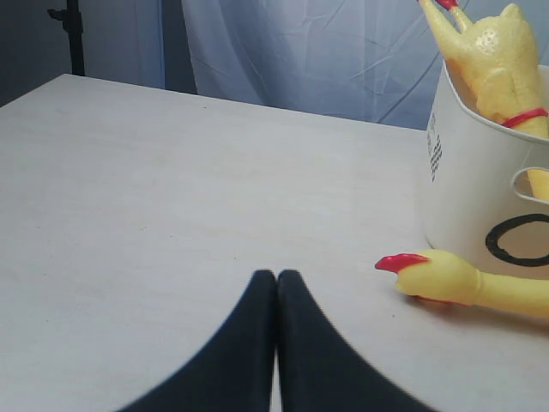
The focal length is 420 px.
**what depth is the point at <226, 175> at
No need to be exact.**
About 0.52 m

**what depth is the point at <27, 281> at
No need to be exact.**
About 0.35 m

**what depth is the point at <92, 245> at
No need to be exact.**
About 0.39 m

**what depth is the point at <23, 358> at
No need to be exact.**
About 0.29 m

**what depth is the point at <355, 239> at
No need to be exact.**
About 0.44 m

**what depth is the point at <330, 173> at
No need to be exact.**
About 0.55 m

